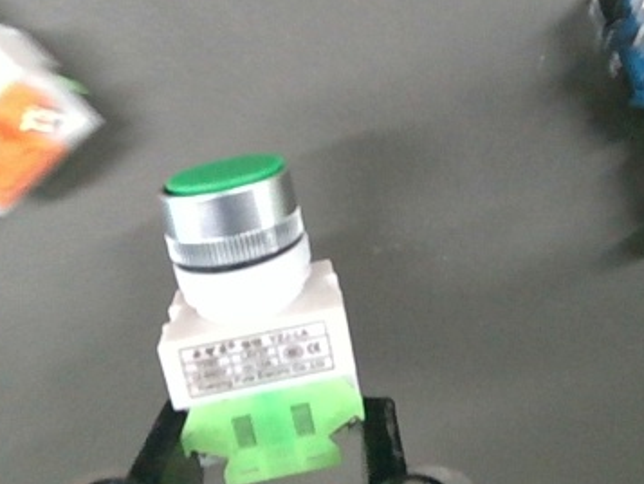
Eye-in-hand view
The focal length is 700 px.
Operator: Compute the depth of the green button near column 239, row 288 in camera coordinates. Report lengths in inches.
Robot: 5.3
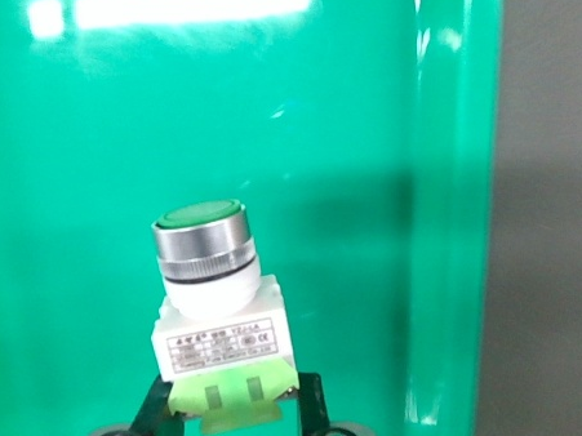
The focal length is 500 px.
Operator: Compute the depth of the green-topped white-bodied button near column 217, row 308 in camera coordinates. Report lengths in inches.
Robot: 5.3
